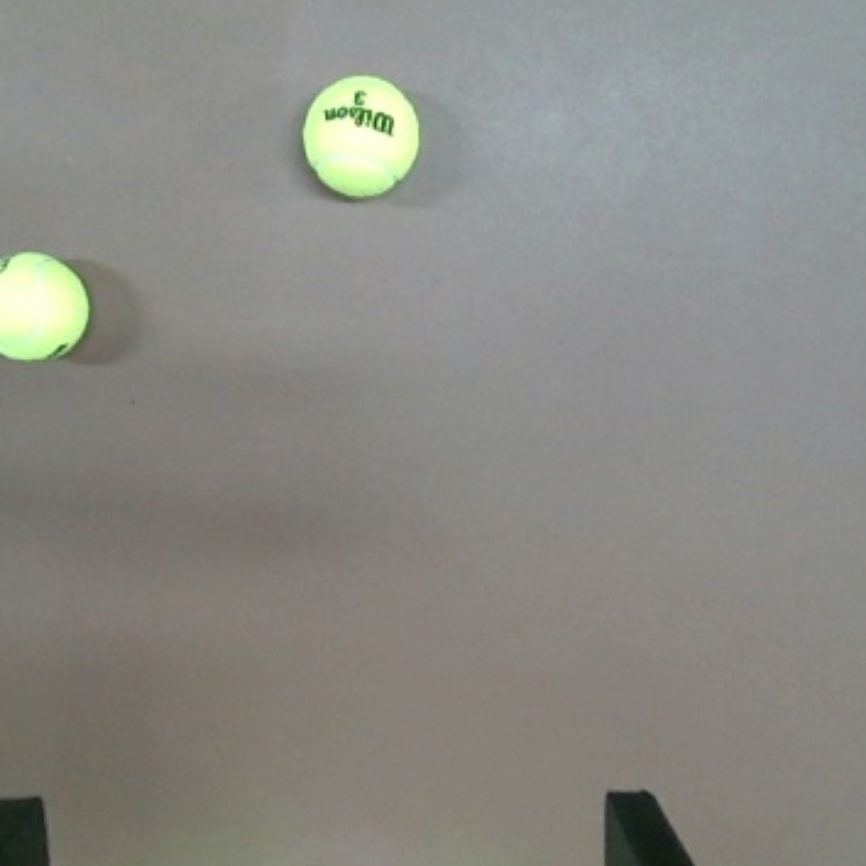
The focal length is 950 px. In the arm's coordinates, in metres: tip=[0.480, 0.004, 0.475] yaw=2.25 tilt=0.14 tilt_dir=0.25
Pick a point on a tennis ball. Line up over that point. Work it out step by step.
Tennis ball: at (360, 130)
Going straight down, the gripper lands at: (407, 383)
Offset right in the image ≈ -0.024 m
Offset up in the image ≈ 0.154 m
Image right, in the arm's axes = (cos(yaw), sin(yaw)) = (cos(2.25), sin(2.25)) = (-0.628, 0.778)
Image up, in the arm's axes = (-sin(yaw), cos(yaw)) = (-0.778, -0.628)
Move = offset right * image right + offset up * image up = -0.024 * (-0.628, 0.778) + 0.154 * (-0.778, -0.628) = (-0.105, -0.115) m
Goal = tip + move = (0.480, 0.004) + (-0.105, -0.115) = (0.375, -0.111) m
Distance to move = sqrt((-0.105)^2 + (-0.115)^2) = 0.156 m
Lined up before the move (within 0.02 m)? 0.156 >= 0.02, so no
